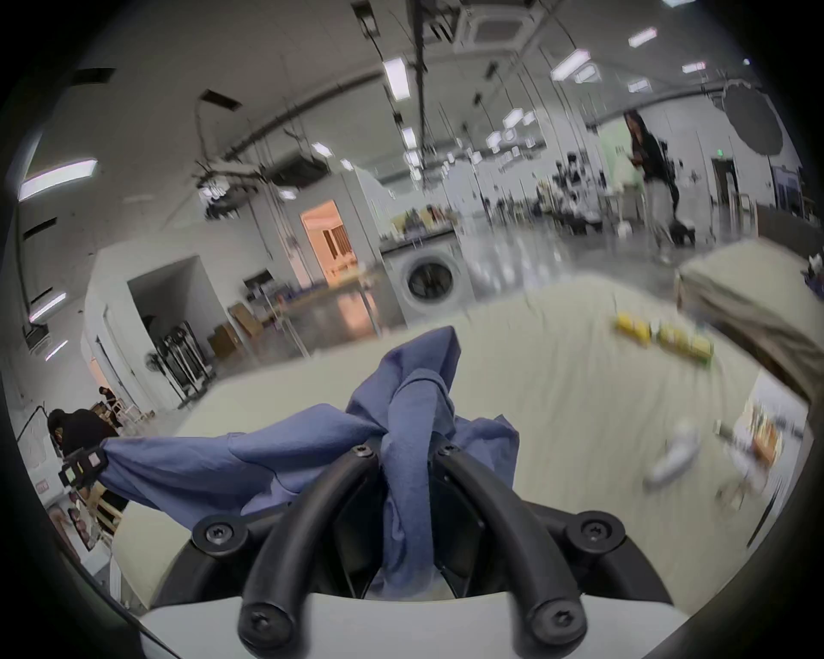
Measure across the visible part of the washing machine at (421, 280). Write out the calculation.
True size ≈ 58.5 cm
Endpoints: (394, 290), (466, 264)
Apparent size = √((466 - 394)² + (290 - 264)²) = 77 px
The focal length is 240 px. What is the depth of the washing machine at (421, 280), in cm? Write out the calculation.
Distance = focal length × true size / apparent size = 240 × 58.5 / 77 = 182.3 cm
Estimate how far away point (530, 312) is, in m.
0.713
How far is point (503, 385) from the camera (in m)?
0.489
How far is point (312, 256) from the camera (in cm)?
651.8
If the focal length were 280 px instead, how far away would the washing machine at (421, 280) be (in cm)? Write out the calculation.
Distance = focal length × true size / apparent size = 280 × 58.5 / 77 = 212.7 cm
